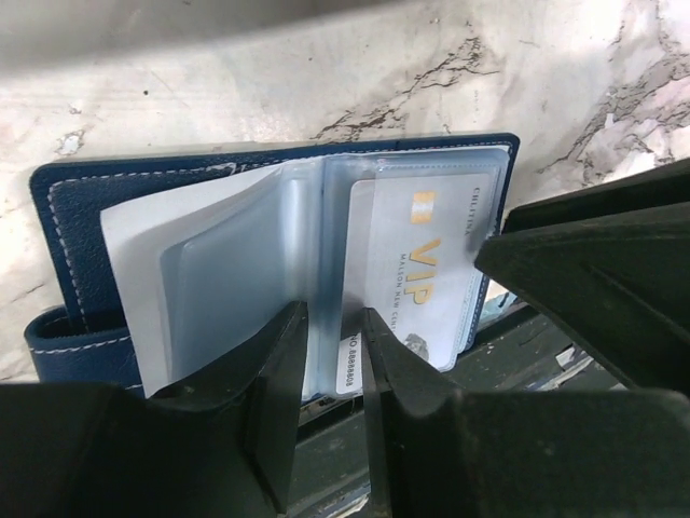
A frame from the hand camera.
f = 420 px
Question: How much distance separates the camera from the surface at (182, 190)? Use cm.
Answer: Approx. 11.2 centimetres

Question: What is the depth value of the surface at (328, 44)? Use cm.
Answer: Approx. 11.7 centimetres

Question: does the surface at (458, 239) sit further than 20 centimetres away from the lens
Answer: No

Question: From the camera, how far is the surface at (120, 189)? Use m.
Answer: Approx. 0.105 metres

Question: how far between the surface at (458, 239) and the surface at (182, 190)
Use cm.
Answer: Approx. 9.4 centimetres

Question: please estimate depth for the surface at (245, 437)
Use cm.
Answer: Approx. 6.9 centimetres

